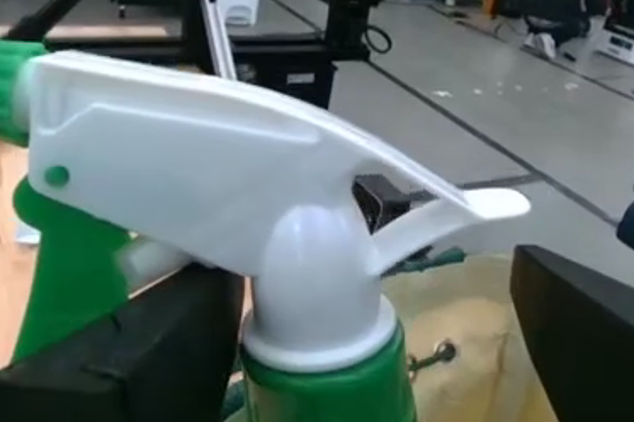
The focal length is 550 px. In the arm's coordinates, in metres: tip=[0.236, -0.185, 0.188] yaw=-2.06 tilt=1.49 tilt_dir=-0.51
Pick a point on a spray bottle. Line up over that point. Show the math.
Spray bottle: at (279, 276)
Where the gripper would land: (383, 274)
Gap right in the picture ~ -0.021 m
Gap up in the picture ~ -0.014 m
Picture right, in the arm's axes = (cos(yaw), sin(yaw)) = (cos(-2.06), sin(-2.06)) = (-0.470, -0.883)
Picture up, in the arm's axes = (-sin(yaw), cos(yaw)) = (0.883, -0.470)
Move = gap right * picture right + gap up * picture up = -0.021 * (-0.470, -0.883) + (-0.014) * (0.883, -0.470) = (-0.002, 0.025) m
Goal = tip + move = (0.236, -0.185) + (-0.002, 0.025) = (0.234, -0.160) m
Length of the move = sqrt((-0.002)**2 + 0.025**2) = 0.025 m
Lined up already (within 0.02 m)? 0.025 >= 0.02, so no
